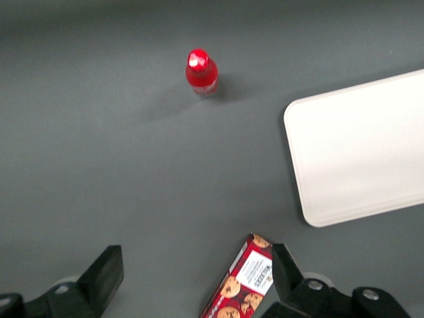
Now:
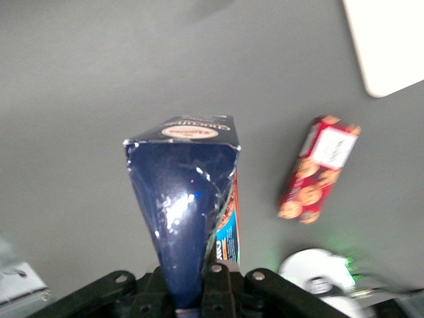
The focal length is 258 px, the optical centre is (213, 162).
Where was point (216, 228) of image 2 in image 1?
moved
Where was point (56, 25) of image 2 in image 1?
[0, 119]
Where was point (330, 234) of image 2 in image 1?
out of view
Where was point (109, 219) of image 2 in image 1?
out of view
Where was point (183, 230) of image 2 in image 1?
moved
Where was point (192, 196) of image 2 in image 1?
out of view
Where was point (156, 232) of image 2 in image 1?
moved
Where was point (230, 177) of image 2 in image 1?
moved
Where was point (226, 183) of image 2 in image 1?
moved
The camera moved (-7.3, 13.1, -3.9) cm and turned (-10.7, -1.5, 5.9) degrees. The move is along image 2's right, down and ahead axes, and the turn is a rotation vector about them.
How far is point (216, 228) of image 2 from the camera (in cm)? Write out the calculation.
Match in image 1: it moved, so can't triangulate
Depth by eye ≈ 10.0 cm
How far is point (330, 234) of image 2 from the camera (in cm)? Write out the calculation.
Match in image 1: out of view, so can't triangulate
Depth by eye ≈ 60.3 cm
